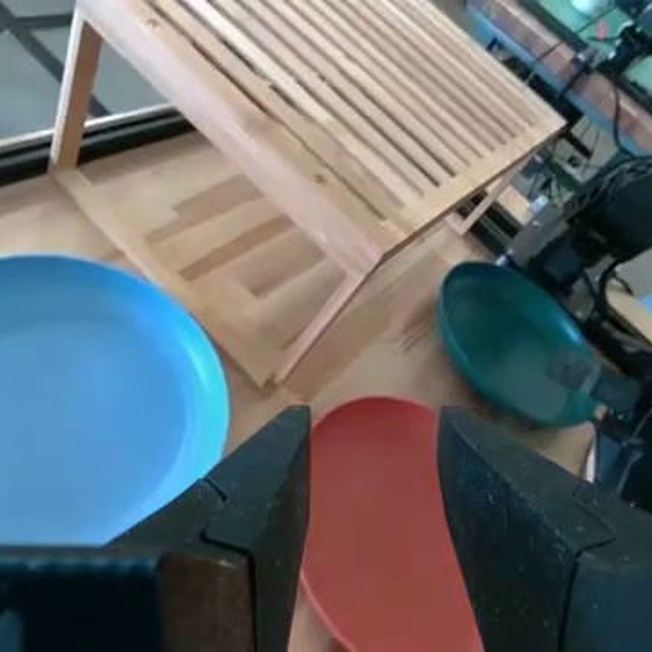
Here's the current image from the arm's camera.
Input: From the fingertips, how far forward (along the gripper axis) is the blue plate at 42,395 (inches)?
Output: Close to 8.9 inches.
Input: What's the lateral misalignment of the blue plate at 42,395 relative to the jaws (inches)?
Output: From here, 7.4 inches left.
